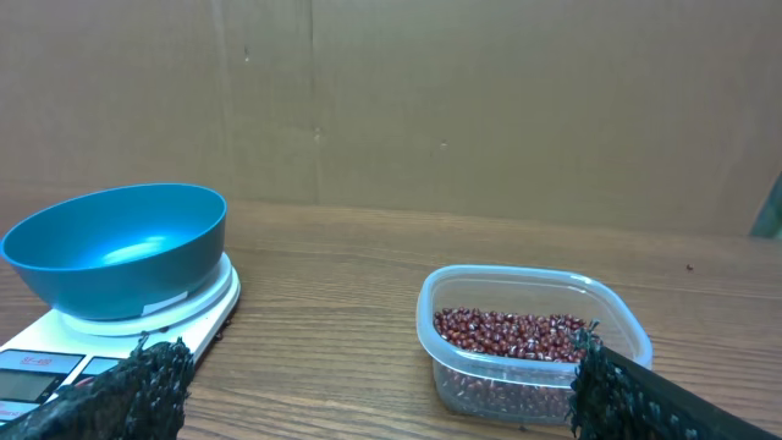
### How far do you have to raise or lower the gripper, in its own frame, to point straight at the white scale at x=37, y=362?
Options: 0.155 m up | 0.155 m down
0.155 m down

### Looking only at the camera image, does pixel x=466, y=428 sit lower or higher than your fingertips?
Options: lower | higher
lower

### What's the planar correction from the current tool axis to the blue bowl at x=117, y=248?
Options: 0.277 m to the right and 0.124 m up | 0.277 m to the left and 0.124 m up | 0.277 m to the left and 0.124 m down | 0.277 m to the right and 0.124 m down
0.277 m to the left and 0.124 m down

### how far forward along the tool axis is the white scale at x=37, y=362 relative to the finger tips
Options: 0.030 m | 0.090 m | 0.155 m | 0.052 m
0.155 m

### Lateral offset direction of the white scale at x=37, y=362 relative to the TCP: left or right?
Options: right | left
left

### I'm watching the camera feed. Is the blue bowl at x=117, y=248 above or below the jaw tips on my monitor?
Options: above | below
above

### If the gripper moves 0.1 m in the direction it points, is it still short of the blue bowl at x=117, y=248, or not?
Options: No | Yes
Yes

